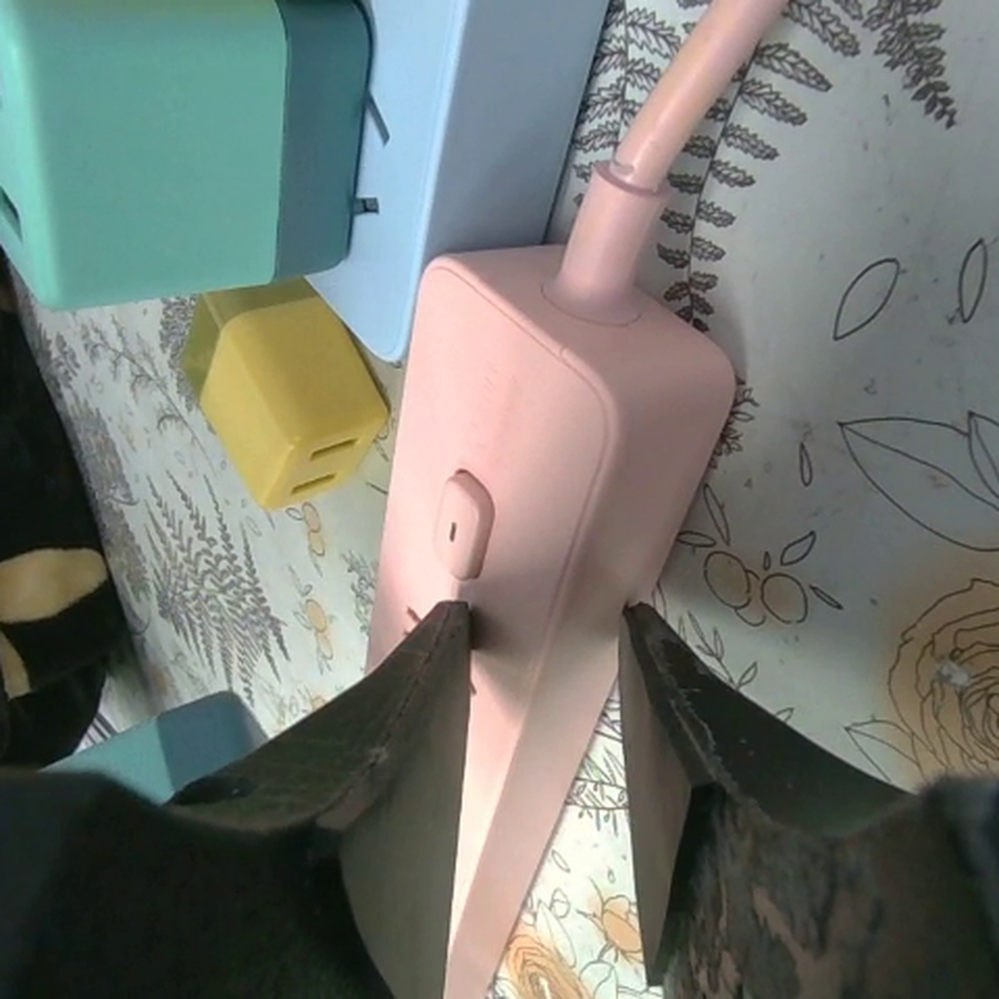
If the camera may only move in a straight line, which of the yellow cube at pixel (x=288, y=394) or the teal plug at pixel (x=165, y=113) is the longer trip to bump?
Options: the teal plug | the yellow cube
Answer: the yellow cube
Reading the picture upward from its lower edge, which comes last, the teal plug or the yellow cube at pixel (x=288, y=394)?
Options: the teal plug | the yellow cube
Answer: the teal plug
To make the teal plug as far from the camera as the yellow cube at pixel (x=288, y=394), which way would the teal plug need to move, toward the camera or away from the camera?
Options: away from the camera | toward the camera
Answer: away from the camera
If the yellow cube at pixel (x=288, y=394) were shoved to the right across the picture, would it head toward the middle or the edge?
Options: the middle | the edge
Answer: the middle
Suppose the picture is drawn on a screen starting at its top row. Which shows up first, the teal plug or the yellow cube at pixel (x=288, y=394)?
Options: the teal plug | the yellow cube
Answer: the teal plug
